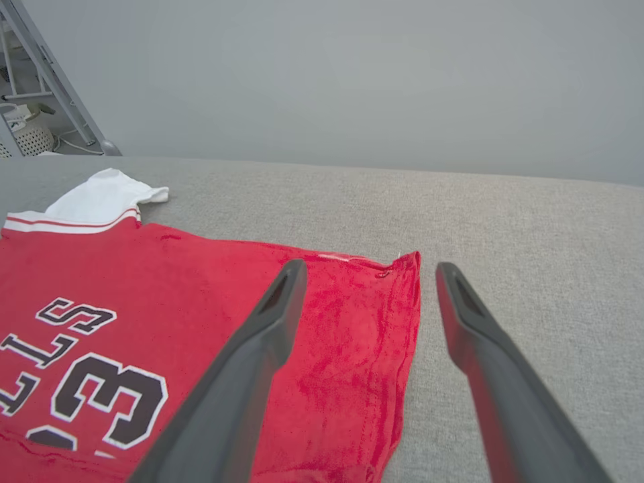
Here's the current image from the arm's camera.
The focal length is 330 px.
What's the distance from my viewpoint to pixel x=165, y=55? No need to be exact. 61 cm.
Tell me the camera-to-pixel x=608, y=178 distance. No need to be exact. 48 cm.
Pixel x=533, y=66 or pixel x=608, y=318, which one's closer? Pixel x=608, y=318.
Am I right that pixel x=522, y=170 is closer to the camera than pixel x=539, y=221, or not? No.
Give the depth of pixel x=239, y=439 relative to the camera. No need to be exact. 6 cm.
